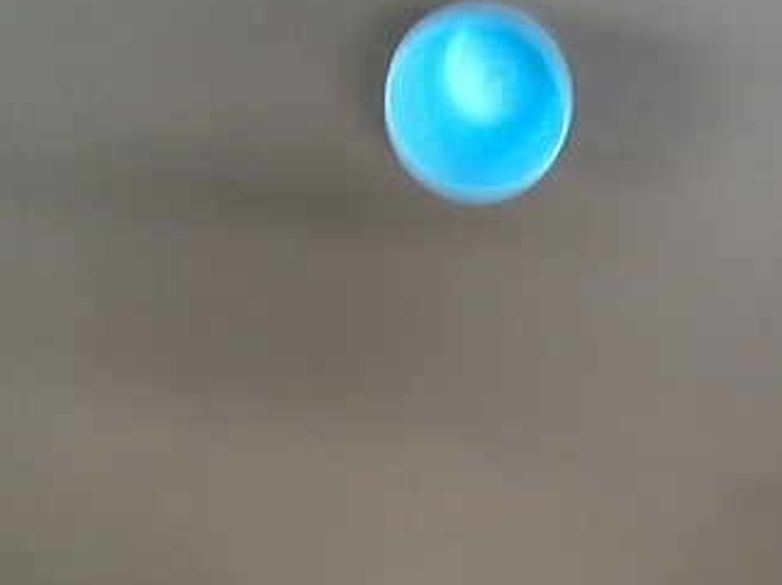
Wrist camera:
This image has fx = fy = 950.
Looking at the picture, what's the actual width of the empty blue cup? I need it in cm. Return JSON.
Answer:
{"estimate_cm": 8}
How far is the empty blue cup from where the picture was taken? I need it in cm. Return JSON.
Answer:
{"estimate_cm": 45}
